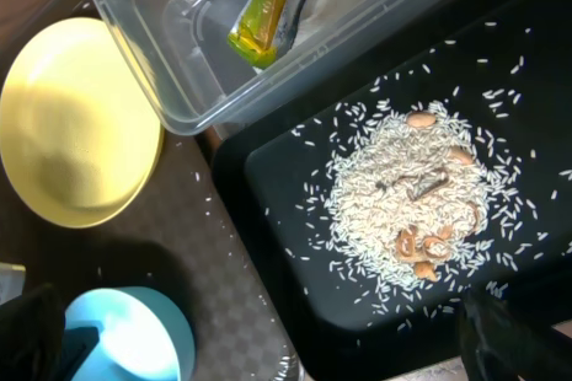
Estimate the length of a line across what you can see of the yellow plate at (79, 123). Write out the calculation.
Physical size: about 18.1 cm
Opposite edges: (25, 47), (118, 212)
Apparent size = sqrt((118 - 25)^2 + (212 - 47)^2) = 189 px
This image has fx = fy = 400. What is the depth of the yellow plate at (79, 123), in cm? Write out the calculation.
Depth = focal length * physical size / apparent size = 400 * 18.1 / 189 = 38.3 cm
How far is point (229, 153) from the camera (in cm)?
30.0
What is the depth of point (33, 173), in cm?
38.6
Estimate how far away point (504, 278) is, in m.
0.25
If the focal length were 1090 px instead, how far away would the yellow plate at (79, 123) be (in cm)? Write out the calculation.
Depth = focal length * physical size / apparent size = 1090 * 18.1 / 189 = 104.4 cm
